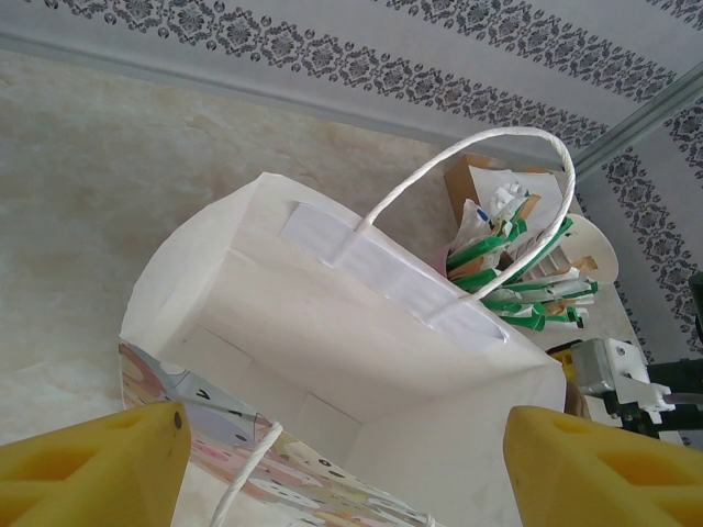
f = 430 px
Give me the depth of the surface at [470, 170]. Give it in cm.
66.6 centimeters.

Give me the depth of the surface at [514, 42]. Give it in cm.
64.3 centimeters.

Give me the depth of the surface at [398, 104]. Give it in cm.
72.0 centimeters.

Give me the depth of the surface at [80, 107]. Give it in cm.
49.8 centimeters.

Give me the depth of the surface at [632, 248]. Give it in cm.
84.3 centimeters.

